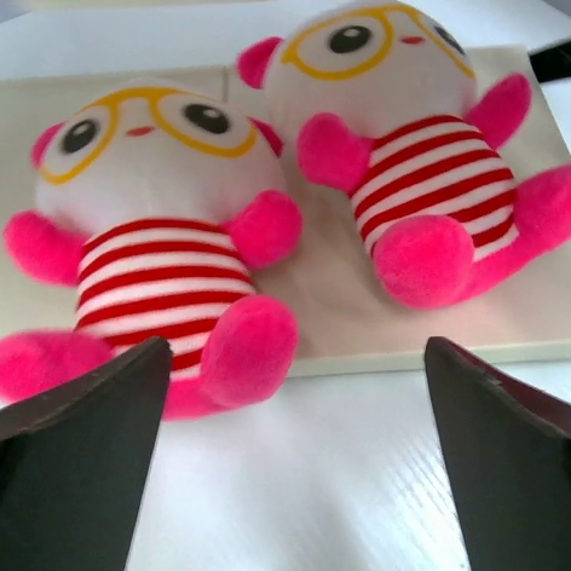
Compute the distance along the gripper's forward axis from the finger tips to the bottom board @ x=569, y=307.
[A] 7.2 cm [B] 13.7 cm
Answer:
A
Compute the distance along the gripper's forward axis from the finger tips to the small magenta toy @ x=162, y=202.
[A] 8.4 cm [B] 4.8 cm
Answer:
A
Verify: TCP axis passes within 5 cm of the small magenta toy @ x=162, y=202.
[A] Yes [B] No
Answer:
B
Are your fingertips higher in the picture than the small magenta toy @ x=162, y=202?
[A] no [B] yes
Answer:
A
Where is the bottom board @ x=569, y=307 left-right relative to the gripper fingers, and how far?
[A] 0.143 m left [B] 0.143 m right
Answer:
B
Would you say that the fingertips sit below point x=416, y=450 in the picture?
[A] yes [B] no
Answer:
B
